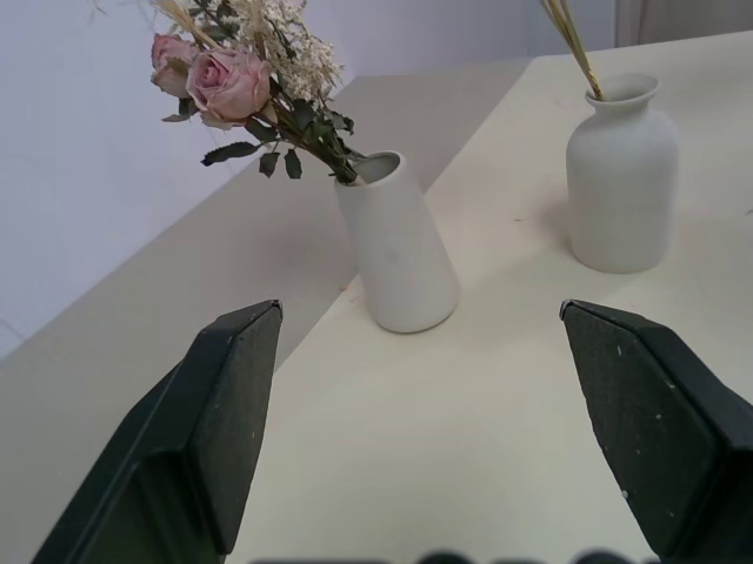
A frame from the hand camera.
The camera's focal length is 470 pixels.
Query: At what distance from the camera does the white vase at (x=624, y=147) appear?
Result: The white vase at (x=624, y=147) appears at a camera distance of 30.8 cm.
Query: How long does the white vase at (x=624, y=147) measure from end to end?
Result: The physical length of the white vase at (x=624, y=147) comes to roughly 14.9 cm.
